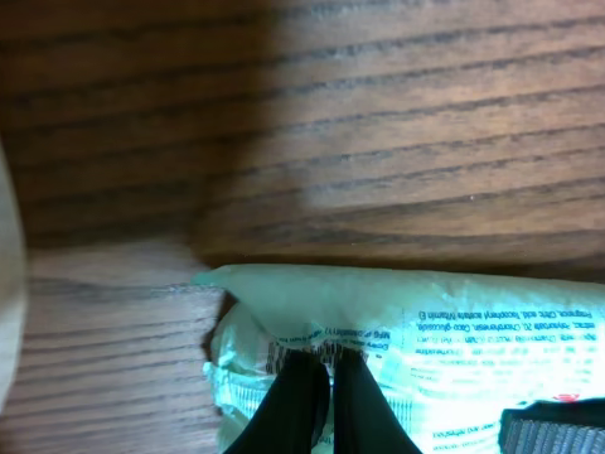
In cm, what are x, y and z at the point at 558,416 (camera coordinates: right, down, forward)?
(6.1, 4.5, 9.5)

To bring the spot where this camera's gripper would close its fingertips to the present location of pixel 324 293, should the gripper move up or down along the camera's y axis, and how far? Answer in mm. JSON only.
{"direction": "up", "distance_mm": 20}

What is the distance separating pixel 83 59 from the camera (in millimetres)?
67

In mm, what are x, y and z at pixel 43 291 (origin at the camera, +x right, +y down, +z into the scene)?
(-54, 14, 86)

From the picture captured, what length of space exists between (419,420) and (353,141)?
0.215 feet

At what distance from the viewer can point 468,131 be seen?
86 mm

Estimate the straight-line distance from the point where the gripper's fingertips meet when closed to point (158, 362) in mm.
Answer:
37

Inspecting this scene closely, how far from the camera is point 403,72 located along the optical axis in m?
0.077

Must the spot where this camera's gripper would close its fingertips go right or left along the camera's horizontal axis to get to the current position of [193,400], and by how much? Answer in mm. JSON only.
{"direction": "left", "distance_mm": 31}

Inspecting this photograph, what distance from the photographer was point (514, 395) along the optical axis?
0.304 feet

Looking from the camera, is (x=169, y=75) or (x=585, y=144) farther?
(x=585, y=144)

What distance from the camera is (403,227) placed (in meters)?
0.095

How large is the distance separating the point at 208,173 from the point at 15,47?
0.117 ft

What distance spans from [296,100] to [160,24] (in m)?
0.026

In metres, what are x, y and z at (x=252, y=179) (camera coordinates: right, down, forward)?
(-0.010, -0.009, 0.082)

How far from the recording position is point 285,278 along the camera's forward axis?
89mm

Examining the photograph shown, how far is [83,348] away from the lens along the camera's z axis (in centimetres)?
9.5

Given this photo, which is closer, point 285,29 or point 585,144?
point 285,29

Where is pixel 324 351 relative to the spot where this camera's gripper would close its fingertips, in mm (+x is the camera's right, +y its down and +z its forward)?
(3, -7, -7)

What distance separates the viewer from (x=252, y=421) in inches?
2.48

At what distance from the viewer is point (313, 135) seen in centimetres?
8.0

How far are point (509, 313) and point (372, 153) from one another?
0.046 metres

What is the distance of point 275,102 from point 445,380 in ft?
0.224
